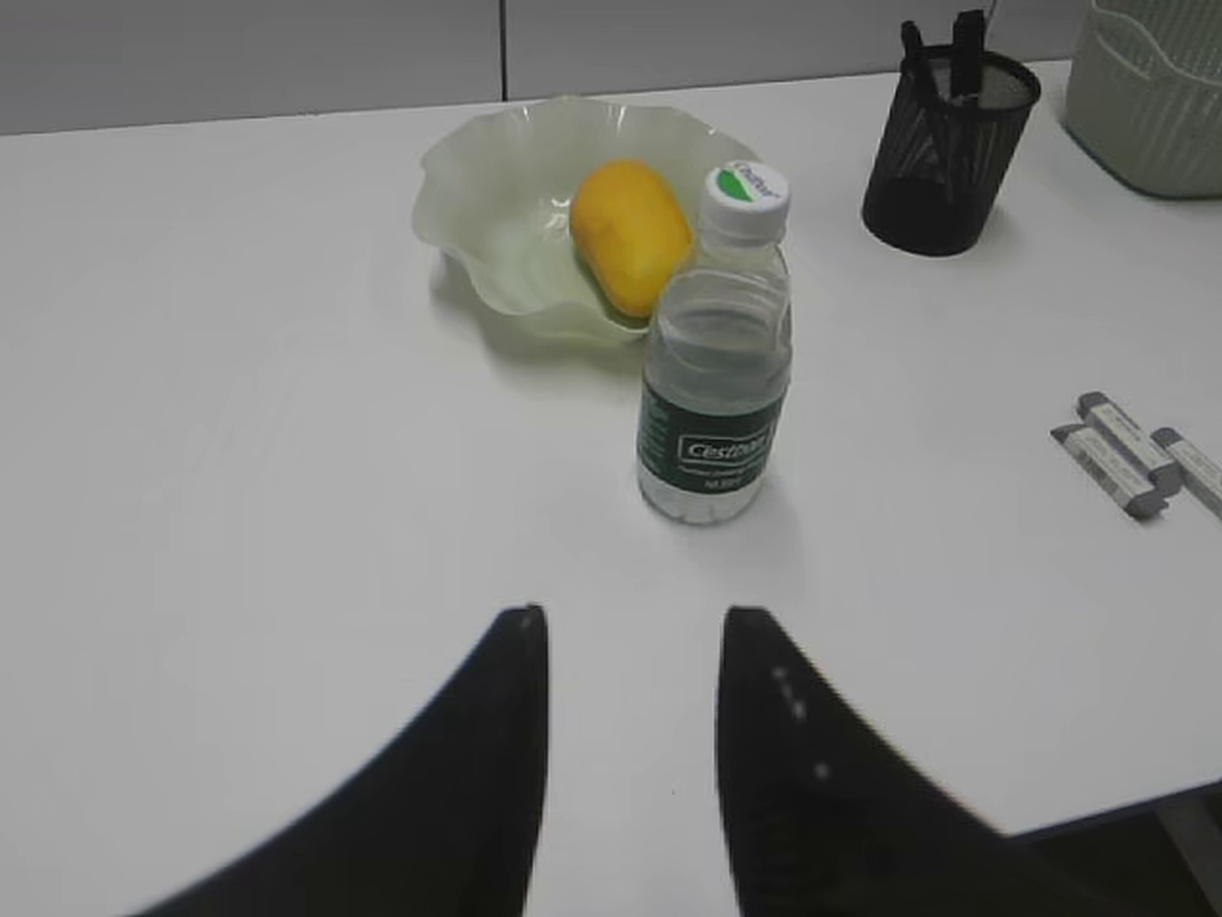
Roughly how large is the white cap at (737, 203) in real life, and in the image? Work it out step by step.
True size ≈ 3.0 cm
Edge pixels: (701, 203), (789, 203)
Size in pixels = 789 - 701 = 88 px
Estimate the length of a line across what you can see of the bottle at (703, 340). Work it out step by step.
True size ≈ 5.6 cm
Edge pixels: (649, 335), (790, 349)
Size in pixels = sqrt((790 - 649)^2 + (349 - 335)^2) = 142 px
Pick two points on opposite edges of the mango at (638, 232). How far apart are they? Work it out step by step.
True size ≈ 6.0 cm
Edge pixels: (588, 265), (678, 207)
Size in pixels = sqrt((678 - 588)^2 + (265 - 207)^2) = 107 px
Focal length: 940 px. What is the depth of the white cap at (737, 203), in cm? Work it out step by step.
Distance = focal length * true size / size in pixels = 940 * 3.0 / 88 = 32.0 cm
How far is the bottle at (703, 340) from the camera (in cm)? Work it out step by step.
Distance = focal length * true size / size in pixels = 940 * 5.6 / 142 = 37.1 cm
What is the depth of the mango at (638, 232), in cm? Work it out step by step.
Distance = focal length * true size / size in pixels = 940 * 6.0 / 107 = 52.7 cm
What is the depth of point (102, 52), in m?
0.607
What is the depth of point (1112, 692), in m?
0.394
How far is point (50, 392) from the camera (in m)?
0.471
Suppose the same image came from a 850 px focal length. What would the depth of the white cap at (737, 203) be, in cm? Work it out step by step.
Distance = focal length * true size / size in pixels = 850 * 3.0 / 88 = 29.0 cm
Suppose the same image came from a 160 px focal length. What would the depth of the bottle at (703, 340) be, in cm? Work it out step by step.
Distance = focal length * true size / size in pixels = 160 * 5.6 / 142 = 6.3 cm
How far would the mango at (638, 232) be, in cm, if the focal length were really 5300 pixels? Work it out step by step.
Distance = focal length * true size / size in pixels = 5300 * 6.0 / 107 = 297.2 cm
